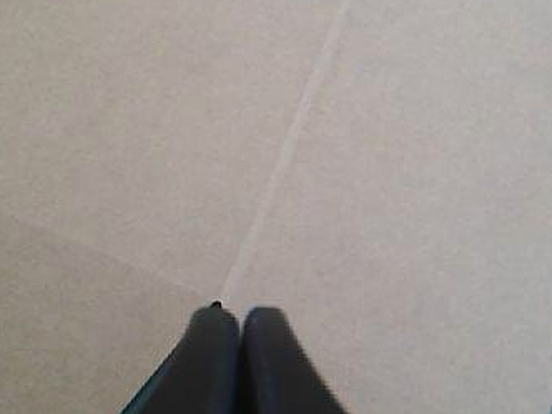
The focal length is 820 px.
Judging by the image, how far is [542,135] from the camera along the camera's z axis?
266 mm

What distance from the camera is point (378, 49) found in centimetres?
26.8

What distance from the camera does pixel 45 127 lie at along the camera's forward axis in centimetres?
25.9

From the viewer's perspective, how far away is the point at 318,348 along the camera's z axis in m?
0.252

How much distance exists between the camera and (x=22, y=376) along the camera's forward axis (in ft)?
0.808

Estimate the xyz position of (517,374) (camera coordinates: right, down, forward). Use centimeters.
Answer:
(7.1, 4.9, 25.4)

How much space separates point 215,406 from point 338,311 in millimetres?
165

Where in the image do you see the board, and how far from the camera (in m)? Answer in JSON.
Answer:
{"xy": [198, 39], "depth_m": 0.266}

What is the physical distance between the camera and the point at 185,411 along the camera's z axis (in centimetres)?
9.0

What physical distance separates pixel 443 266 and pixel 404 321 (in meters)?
0.021

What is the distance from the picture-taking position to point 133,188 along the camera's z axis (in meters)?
0.257

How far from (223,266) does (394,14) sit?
0.100 meters

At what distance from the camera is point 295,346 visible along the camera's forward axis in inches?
4.25

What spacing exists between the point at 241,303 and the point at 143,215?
0.041 meters

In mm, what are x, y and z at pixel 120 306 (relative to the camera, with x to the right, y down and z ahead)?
(-47, 30, 251)
